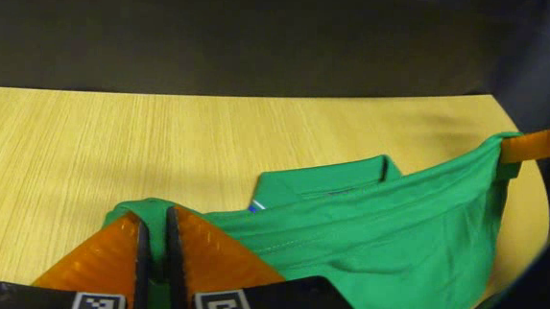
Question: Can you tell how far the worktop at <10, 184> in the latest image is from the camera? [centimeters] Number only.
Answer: 17.6

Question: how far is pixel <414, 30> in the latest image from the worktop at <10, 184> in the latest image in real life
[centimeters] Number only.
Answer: 43.1

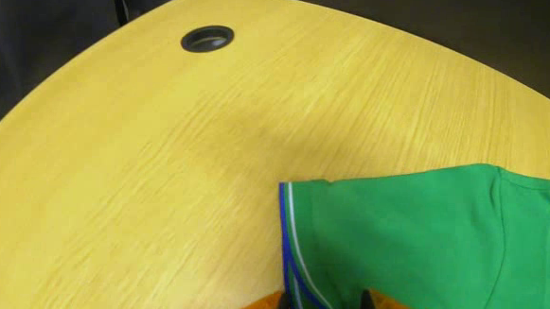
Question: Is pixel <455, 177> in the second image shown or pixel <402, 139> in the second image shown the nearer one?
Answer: pixel <455, 177> in the second image shown

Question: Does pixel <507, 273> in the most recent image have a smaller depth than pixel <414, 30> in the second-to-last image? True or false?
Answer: True

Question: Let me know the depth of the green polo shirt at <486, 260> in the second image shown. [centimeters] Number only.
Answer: 12.6

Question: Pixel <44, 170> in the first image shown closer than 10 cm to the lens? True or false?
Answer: False

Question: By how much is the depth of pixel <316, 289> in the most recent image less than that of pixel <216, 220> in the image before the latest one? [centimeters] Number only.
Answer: 8.7

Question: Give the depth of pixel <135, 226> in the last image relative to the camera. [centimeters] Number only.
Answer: 15.0

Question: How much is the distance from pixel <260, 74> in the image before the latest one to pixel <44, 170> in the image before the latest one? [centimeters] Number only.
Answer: 22.7

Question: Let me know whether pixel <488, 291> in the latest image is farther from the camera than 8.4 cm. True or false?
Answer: True

